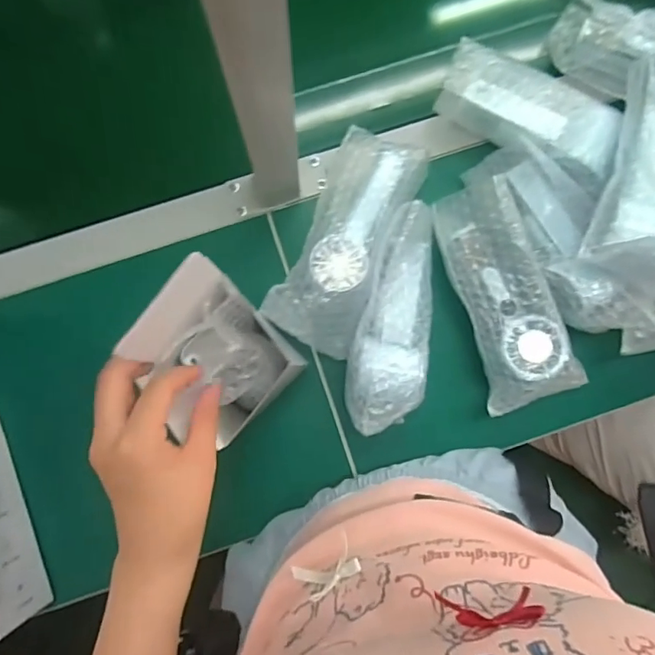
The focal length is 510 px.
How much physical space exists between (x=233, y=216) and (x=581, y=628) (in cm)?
44.2

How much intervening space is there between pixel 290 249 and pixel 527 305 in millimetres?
228

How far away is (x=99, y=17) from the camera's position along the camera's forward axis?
0.663 metres

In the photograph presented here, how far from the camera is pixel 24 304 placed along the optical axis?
50.2 cm

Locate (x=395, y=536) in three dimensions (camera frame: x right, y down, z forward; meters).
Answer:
(0.041, 0.125, 0.309)

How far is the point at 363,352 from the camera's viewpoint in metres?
0.448

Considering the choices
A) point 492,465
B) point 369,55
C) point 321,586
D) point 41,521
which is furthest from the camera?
point 369,55

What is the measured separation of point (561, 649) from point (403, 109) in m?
0.482

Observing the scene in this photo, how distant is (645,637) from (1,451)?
51.7 centimetres

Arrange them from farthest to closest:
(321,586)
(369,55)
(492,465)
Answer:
(369,55), (492,465), (321,586)

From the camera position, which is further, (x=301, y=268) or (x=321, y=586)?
(x=301, y=268)

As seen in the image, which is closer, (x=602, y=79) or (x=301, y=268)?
(x=301, y=268)

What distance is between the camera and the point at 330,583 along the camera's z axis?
0.289 meters

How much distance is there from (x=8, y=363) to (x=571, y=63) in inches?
24.91

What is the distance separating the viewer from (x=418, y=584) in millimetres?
258

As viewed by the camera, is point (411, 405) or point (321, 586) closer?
point (321, 586)

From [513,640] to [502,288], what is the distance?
1.022 feet

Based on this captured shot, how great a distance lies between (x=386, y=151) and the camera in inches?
18.86

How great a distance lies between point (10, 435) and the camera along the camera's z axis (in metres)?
0.496

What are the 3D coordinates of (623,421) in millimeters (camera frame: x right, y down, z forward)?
(606, 192, 1051)

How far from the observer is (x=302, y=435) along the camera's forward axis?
19.86 inches

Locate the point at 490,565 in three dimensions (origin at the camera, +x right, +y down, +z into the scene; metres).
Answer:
(0.089, 0.131, 0.282)

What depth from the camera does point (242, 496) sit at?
19.21 inches
